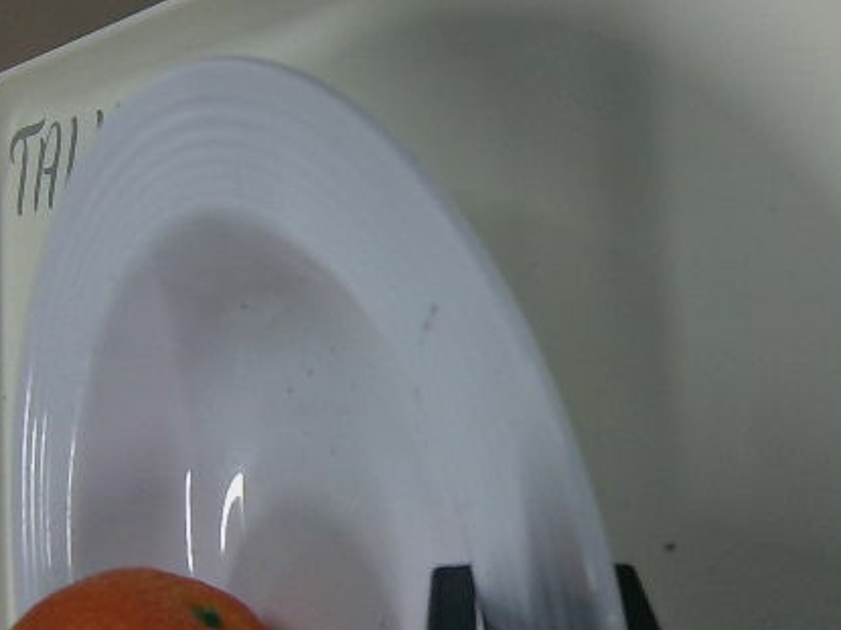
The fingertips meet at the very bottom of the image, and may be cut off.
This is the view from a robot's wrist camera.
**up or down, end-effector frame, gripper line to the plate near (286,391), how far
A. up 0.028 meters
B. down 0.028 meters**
A.

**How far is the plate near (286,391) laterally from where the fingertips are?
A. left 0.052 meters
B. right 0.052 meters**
A.

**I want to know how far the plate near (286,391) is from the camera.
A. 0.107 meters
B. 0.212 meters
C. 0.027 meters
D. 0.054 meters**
B.

